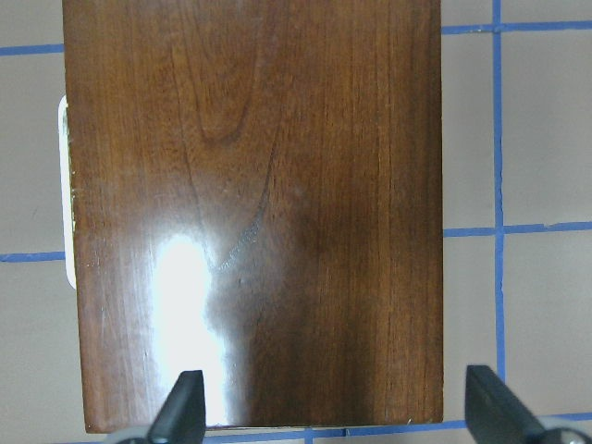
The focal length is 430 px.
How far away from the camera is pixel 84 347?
30.0 cm

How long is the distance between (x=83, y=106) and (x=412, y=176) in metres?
0.231

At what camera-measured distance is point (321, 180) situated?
0.298 m

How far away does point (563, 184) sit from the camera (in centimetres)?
52.4

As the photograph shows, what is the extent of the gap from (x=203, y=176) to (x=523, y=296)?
0.436m

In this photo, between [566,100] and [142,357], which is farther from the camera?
[566,100]

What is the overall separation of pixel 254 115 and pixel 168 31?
0.261 ft

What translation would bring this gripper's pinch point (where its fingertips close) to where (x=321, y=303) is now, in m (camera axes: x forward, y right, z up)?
(0.143, 0.003, 0.000)

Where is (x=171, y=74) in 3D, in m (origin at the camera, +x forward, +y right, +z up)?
(0.291, -0.087, 0.100)

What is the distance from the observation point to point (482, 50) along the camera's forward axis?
51.3 cm

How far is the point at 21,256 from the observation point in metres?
0.516

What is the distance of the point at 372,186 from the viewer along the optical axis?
29.8 cm

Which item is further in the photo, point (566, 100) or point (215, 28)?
point (566, 100)

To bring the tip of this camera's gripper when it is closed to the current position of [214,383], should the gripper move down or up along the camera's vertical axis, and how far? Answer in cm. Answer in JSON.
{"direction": "down", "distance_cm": 5.7}

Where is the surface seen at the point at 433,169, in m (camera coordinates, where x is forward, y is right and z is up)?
(0.298, 0.093, 0.036)

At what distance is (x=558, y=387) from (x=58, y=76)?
0.722m

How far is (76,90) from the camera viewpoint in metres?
0.291

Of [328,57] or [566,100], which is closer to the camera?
[328,57]

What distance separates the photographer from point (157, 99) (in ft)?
0.958

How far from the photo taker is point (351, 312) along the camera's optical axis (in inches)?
11.98

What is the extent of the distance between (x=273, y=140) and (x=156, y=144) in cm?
8.0

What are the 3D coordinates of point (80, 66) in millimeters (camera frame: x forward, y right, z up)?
(290, -149, 105)

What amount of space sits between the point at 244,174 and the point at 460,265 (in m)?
0.342

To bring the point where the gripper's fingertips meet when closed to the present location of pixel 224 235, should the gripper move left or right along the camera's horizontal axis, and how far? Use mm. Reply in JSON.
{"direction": "left", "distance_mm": 65}

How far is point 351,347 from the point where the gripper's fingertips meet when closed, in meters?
0.151
